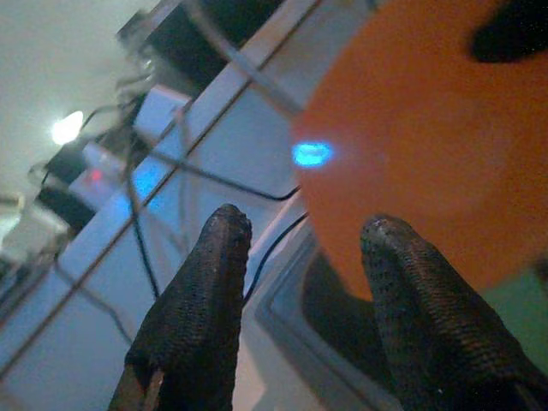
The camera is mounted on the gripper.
the surface at 104,260 range from camera = 455mm.
the surface at 235,135 range from camera = 512mm.
the surface at 203,298 range from camera = 66mm.
the surface at 397,222 range from camera = 91mm.
the surface at 271,259 range from camera = 517mm.
